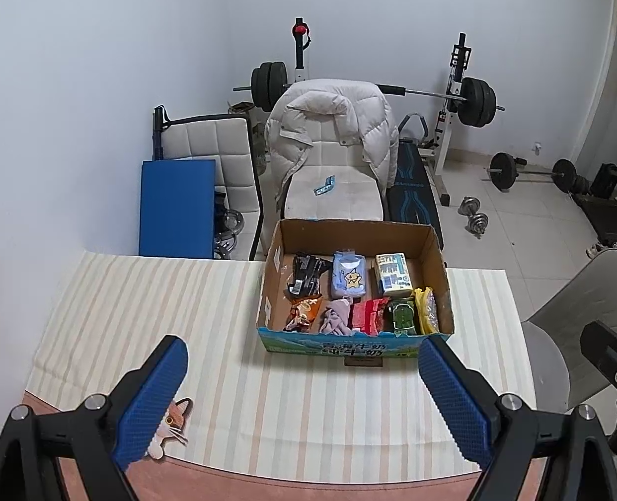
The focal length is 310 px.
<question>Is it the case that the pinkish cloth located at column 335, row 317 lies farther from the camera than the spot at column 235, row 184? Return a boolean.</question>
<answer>false</answer>
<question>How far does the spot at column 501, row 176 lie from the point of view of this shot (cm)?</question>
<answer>around 218.2 centimetres</answer>
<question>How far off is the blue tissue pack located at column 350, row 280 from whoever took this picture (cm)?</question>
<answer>around 65.6 centimetres</answer>
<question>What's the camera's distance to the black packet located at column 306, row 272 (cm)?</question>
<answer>around 68.2 centimetres</answer>
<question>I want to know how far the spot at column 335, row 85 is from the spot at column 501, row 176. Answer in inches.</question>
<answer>around 68.2 inches</answer>
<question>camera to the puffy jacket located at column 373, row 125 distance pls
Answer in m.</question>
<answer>around 1.435 metres</answer>
